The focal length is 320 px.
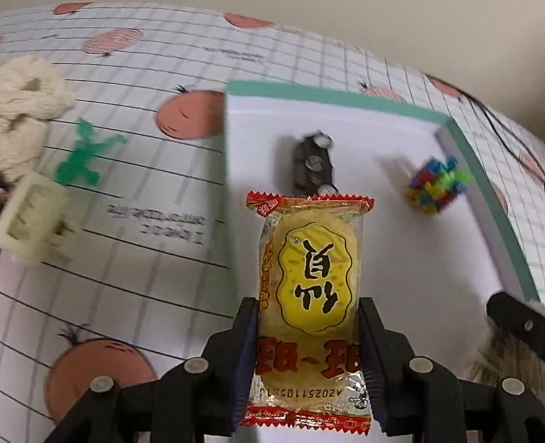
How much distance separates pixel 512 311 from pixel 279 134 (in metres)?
0.209

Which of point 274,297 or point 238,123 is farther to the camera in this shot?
point 238,123

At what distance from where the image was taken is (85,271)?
0.165 meters

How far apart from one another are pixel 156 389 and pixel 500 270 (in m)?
0.266

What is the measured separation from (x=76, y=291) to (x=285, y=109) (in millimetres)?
211

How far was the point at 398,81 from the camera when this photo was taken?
0.349 m

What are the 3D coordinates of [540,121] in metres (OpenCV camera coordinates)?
(0.499, -0.196, 0.417)

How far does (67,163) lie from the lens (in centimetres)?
18.8

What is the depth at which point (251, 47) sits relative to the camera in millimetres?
320

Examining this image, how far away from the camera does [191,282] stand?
0.176 m

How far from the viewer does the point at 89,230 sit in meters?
0.178

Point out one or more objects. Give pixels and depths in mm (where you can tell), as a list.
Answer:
- yellow snack packet (310, 284): 112 mm
- cream clip (31, 223): 146 mm
- cream scrunchie (25, 104)
- multicoloured block cube (440, 184): 207 mm
- black toy car (314, 161): 196 mm

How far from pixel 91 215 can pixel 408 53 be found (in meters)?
0.463

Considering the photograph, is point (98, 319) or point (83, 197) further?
point (83, 197)

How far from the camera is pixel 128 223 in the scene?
187 mm

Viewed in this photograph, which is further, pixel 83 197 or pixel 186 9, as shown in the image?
pixel 186 9

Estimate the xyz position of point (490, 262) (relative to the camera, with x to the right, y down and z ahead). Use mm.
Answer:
(187, 36, 225)

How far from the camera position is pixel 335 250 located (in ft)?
0.386
